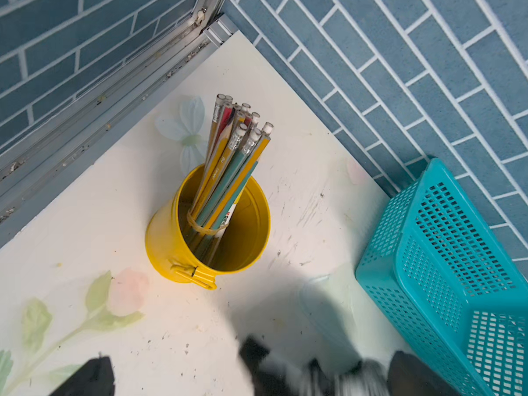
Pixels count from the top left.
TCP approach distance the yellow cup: 185 millimetres
